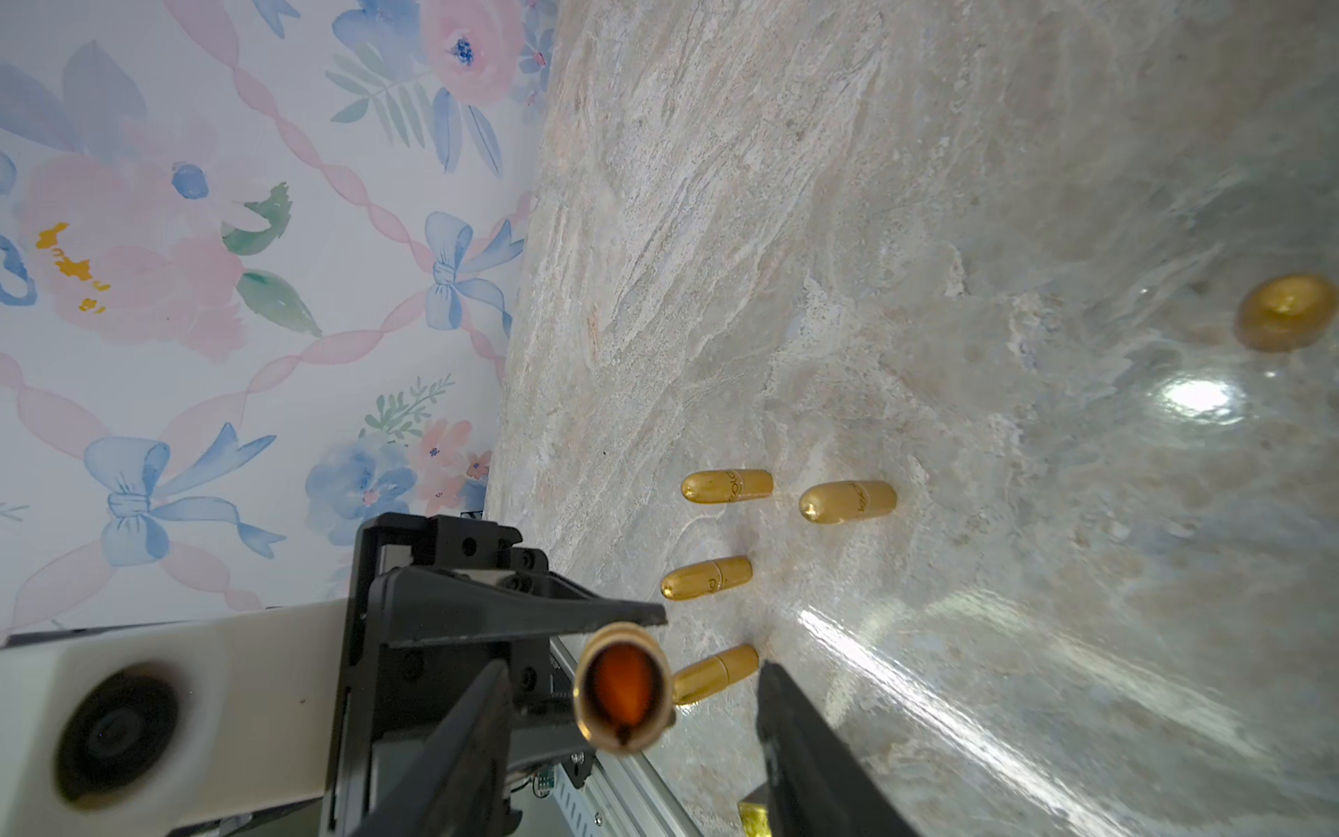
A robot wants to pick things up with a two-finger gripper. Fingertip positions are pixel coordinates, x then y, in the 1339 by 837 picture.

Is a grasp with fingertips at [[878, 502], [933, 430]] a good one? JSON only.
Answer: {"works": false, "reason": "finger_hits_object"}

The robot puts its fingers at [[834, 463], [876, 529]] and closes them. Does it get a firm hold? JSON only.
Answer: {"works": true}

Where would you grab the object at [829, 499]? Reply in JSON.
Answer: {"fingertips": [[838, 458], [856, 543]]}

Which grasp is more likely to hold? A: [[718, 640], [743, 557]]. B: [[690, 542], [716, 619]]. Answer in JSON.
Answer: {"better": "B", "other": "misses"}

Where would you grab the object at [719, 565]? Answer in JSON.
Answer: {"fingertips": [[697, 545], [713, 613]]}

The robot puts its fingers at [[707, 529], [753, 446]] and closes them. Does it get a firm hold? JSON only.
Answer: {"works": true}

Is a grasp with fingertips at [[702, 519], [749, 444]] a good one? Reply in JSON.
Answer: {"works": true}

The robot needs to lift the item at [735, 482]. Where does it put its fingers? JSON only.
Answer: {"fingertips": [[723, 451], [729, 521]]}

